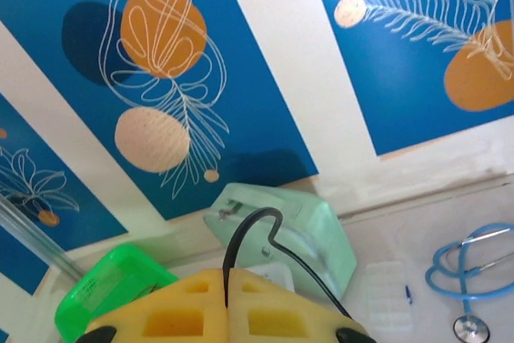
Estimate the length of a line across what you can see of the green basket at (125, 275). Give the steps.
Physical span: about 29.3 cm
Edges: (55, 321), (152, 260)
Apparent span = sqrt((152 - 55)^2 + (321 - 260)^2) = 115 px
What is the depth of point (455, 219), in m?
0.689
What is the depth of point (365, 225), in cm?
78.3
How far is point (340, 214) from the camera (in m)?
0.847
